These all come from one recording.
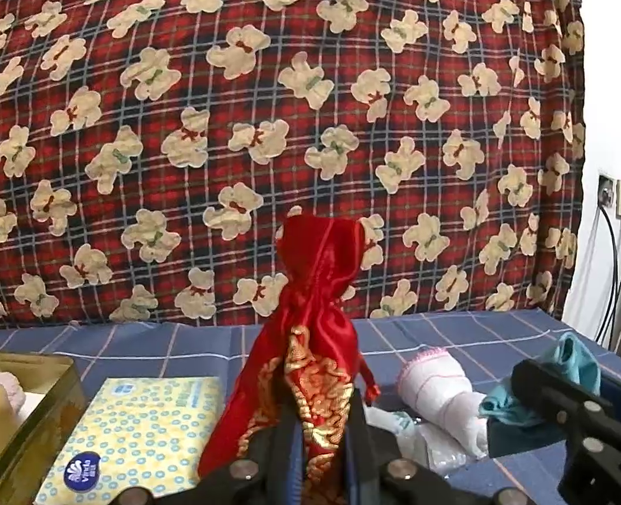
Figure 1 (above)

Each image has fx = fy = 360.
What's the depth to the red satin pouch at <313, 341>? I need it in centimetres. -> The range from the camera to the red satin pouch at <313, 341> is 10.9 centimeters.
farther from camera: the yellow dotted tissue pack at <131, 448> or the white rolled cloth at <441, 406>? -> Of the yellow dotted tissue pack at <131, 448> and the white rolled cloth at <441, 406>, the more remote from the camera is the white rolled cloth.
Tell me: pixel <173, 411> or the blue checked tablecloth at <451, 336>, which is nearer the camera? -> Of the two, pixel <173, 411> and the blue checked tablecloth at <451, 336>, the one nearest the camera is pixel <173, 411>.
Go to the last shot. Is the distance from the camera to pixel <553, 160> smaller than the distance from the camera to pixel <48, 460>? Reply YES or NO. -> NO
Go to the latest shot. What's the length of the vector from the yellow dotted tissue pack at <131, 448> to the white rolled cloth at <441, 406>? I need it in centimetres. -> Measured point to point, the yellow dotted tissue pack at <131, 448> and the white rolled cloth at <441, 406> are 20.6 centimeters apart.
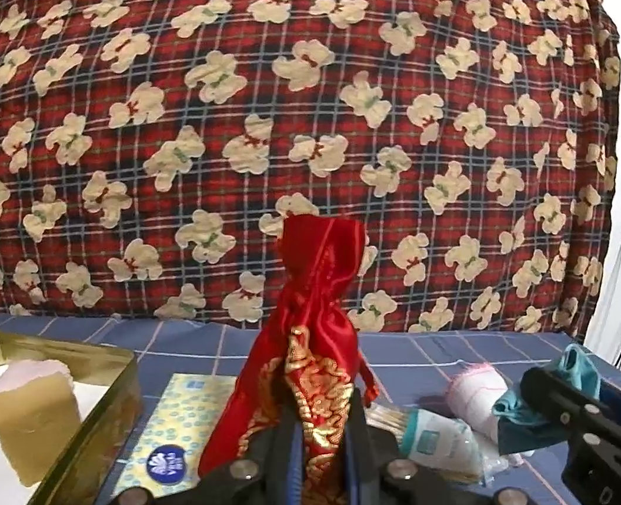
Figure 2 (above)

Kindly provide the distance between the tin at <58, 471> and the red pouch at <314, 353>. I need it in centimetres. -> From the tin at <58, 471> to the red pouch at <314, 353> it is 15.5 centimeters.
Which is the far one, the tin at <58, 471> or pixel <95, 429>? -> Of the tin at <58, 471> and pixel <95, 429>, the camera is farther from pixel <95, 429>.
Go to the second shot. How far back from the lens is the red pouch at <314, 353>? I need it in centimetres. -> In camera coordinates, the red pouch at <314, 353> has a depth of 10.7 centimeters.
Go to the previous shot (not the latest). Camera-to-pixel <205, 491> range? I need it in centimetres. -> In camera coordinates, pixel <205, 491> has a depth of 6.2 centimeters.
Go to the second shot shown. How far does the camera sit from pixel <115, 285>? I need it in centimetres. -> Pixel <115, 285> is at a depth of 44.1 centimeters.
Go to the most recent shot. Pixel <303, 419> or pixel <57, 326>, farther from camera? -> Ranking pixel <303, 419> and pixel <57, 326> by depth, the farther comes out as pixel <57, 326>.
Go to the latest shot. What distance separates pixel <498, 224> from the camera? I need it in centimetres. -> The z-distance from the camera to pixel <498, 224> is 51.6 centimeters.
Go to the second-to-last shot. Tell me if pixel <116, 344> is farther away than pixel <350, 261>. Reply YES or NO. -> YES
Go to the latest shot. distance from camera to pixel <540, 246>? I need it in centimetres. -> The depth of pixel <540, 246> is 54.1 centimeters.
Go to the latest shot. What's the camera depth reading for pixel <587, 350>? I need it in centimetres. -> As far as I can tell, pixel <587, 350> is 48.6 centimeters from the camera.
